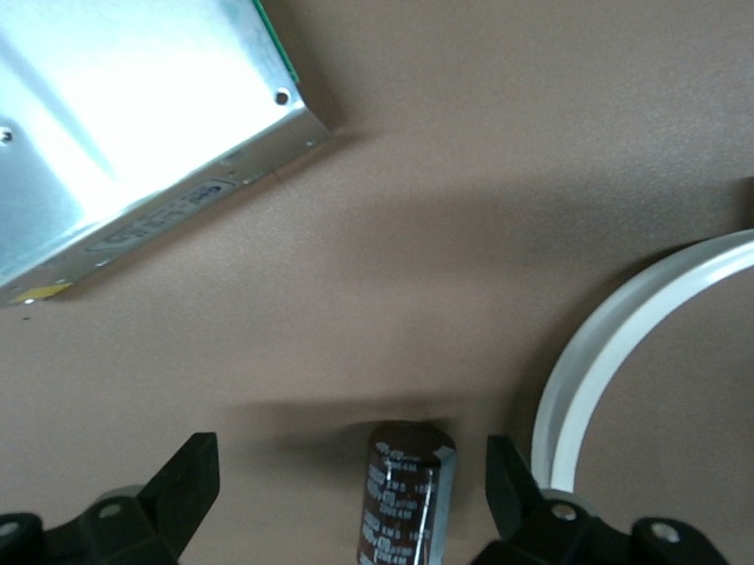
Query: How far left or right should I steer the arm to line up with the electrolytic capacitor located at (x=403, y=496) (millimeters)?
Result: 18 to the right
